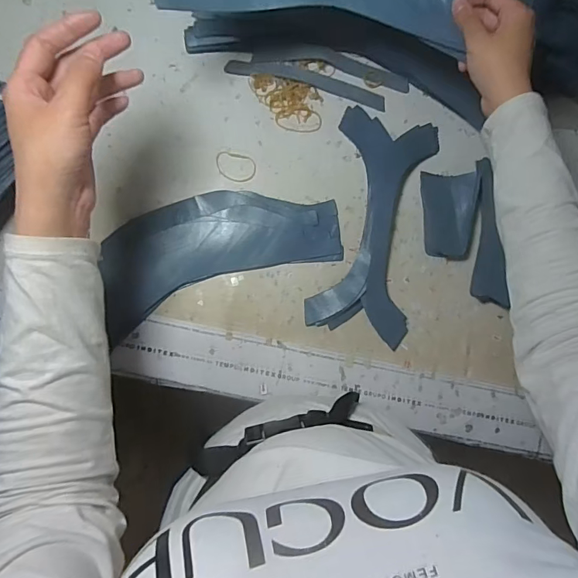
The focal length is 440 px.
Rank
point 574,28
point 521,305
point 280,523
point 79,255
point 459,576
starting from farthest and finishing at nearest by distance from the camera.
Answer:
point 574,28
point 521,305
point 79,255
point 280,523
point 459,576

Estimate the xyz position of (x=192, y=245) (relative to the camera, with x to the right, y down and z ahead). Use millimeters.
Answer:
(-99, -48, 488)

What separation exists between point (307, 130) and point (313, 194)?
7.6cm

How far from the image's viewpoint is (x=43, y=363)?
313 mm

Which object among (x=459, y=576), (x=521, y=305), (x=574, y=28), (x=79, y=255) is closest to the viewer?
(x=459, y=576)

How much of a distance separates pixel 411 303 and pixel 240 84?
32.1 cm

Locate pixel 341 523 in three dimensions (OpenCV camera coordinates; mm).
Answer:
(28, 114, 217)

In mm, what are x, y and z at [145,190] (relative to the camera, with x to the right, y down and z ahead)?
(-155, -111, 508)

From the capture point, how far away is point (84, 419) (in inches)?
13.22

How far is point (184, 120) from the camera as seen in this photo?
514mm

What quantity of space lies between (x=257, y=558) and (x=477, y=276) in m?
0.391

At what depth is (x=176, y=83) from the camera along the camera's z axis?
1.691 ft

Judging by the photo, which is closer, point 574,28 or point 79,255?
point 79,255

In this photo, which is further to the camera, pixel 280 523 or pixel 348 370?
pixel 348 370

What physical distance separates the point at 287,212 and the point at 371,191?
10.1cm

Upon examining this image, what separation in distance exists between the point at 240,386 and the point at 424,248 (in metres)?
0.261

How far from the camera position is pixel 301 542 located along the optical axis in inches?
8.35

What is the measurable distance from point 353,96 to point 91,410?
0.423 m

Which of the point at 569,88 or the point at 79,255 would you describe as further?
the point at 569,88

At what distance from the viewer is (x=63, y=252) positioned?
306 millimetres

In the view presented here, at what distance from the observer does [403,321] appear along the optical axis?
0.498 meters

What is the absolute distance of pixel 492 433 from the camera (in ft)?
1.615

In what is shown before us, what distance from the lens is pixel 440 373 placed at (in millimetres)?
497
